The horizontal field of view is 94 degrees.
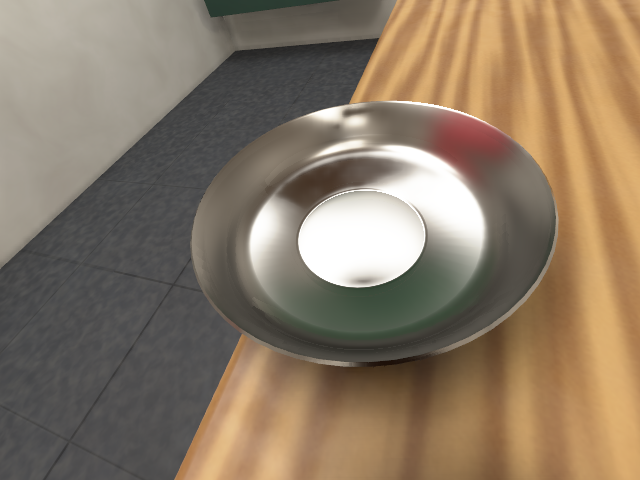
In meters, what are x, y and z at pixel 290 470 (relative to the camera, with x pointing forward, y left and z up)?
(0.175, 0.017, -0.136)

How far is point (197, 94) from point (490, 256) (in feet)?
9.690

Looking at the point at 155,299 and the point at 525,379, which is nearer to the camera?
the point at 525,379

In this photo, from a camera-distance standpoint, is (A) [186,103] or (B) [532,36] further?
(A) [186,103]

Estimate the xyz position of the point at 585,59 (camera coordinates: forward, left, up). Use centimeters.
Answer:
(39.0, -34.9, 23.7)

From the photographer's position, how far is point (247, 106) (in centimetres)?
227.4

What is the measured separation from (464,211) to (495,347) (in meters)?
0.109

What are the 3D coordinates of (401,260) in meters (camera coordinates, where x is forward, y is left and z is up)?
(0.242, -0.066, -0.017)

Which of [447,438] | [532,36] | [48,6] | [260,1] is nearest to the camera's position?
[447,438]

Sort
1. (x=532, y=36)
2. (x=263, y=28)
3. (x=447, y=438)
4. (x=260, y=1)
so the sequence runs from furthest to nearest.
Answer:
(x=263, y=28) → (x=260, y=1) → (x=532, y=36) → (x=447, y=438)

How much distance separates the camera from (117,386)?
1.068 metres

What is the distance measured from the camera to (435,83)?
421 mm

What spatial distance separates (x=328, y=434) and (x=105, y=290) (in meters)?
1.546

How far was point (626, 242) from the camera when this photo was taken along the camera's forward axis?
22.5cm

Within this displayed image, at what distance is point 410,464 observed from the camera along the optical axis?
0.167 metres

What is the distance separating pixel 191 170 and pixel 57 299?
0.953 meters

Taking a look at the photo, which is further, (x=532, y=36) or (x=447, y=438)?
(x=532, y=36)

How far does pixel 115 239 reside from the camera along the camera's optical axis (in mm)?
1576

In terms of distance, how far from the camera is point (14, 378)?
116.3cm

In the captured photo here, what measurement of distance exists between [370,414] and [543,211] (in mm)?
169

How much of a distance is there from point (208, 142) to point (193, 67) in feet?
3.672

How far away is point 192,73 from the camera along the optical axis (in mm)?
2644

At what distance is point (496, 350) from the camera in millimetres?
195
